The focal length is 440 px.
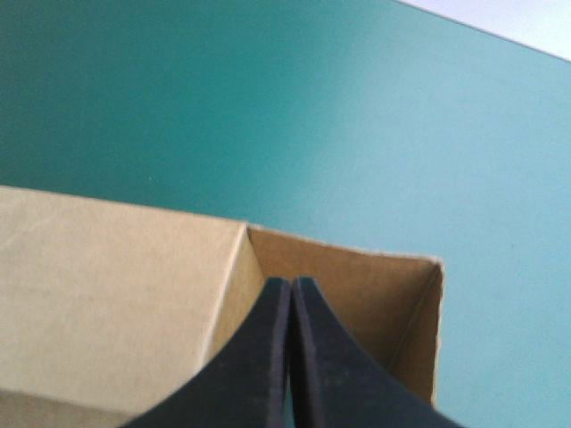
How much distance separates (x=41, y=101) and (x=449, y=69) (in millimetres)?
428

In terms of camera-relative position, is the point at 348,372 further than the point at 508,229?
No

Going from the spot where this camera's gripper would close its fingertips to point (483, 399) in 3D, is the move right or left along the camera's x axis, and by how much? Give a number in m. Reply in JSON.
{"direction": "right", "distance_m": 0.154}

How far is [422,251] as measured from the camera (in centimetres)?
39.3

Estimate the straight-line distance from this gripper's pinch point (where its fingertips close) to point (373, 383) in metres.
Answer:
0.052

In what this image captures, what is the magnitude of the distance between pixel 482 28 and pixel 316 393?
1.666 feet

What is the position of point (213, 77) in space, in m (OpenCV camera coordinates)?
(-0.076, -0.124, 0.471)

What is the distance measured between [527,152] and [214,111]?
0.308 metres

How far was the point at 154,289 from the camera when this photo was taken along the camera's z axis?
8.21 inches

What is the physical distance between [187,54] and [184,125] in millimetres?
88

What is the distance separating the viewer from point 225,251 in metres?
0.223

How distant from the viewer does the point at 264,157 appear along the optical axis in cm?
43.4

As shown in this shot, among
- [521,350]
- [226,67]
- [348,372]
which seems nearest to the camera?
[348,372]

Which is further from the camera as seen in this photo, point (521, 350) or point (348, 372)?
point (521, 350)

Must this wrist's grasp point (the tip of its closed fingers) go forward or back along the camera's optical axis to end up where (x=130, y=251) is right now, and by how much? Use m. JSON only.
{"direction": "forward", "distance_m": 0.098}

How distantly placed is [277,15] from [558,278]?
38.3cm

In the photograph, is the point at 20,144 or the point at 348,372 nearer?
the point at 348,372

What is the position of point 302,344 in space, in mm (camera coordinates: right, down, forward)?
(3, 30, 87)

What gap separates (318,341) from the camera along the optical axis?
8.6 centimetres

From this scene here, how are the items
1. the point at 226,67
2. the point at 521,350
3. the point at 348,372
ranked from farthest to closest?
the point at 226,67 → the point at 521,350 → the point at 348,372

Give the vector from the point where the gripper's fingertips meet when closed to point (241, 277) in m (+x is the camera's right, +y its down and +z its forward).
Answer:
(-0.024, 0.012, 0.109)

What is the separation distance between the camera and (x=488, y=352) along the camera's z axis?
36.1 centimetres

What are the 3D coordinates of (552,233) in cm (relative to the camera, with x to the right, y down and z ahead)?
(23.7, 3.5, 39.3)

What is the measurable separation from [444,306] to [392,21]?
305 millimetres

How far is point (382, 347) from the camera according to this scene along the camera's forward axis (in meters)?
0.283

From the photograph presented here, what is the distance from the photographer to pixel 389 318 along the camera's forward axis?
257 millimetres

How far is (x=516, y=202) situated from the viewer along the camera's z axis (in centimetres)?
40.5
